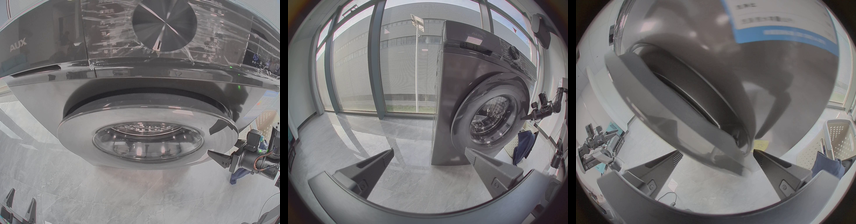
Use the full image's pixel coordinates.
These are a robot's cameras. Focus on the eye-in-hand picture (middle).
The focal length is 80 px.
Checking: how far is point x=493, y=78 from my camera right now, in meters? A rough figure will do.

0.19

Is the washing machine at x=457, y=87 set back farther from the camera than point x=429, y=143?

No

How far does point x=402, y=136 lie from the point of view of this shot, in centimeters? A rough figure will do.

82

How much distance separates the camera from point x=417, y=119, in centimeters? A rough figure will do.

113

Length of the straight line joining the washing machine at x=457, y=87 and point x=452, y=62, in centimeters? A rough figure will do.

9

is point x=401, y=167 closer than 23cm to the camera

No

